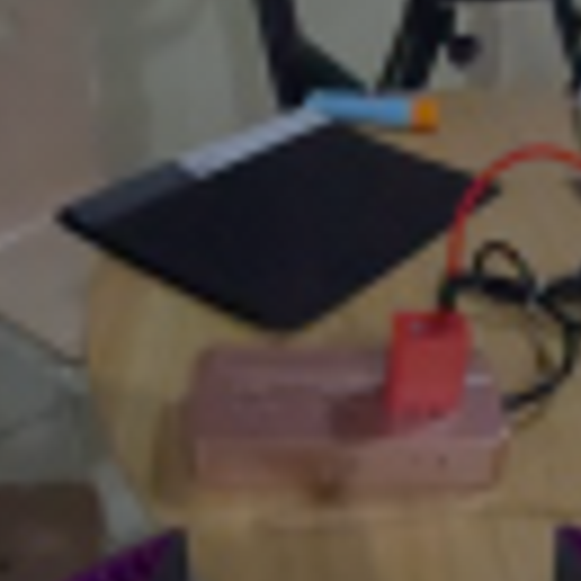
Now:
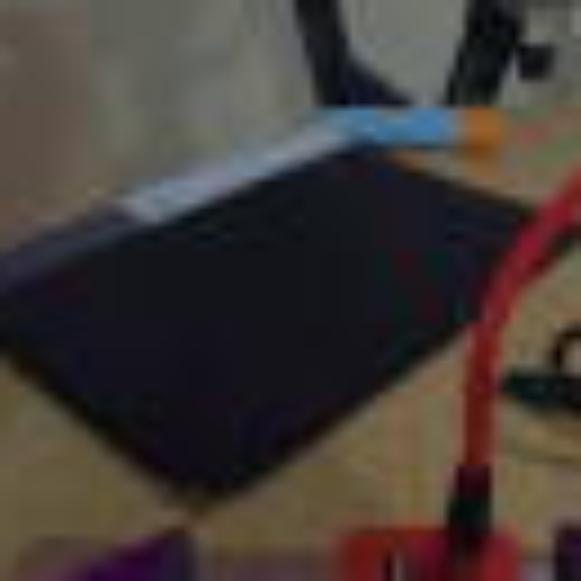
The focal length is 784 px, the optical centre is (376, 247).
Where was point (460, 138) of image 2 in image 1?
[409, 119]
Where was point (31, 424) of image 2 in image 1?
[157, 300]
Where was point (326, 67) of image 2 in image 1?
[278, 44]
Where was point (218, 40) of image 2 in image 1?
[176, 11]
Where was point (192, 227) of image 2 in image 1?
[231, 180]
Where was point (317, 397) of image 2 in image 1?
[336, 283]
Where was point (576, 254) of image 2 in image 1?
[492, 204]
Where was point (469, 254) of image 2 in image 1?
[420, 202]
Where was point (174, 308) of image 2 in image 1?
[234, 231]
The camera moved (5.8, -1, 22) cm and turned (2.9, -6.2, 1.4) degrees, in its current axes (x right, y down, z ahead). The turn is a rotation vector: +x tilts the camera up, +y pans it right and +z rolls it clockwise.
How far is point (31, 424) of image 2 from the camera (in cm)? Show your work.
Match in image 1: (157, 300)
Lens distortion: too large to triangulate
Depth ≈ 30.7 cm
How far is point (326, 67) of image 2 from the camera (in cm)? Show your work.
Match in image 1: (278, 44)
Lens distortion: too large to triangulate
Depth ≈ 149.9 cm
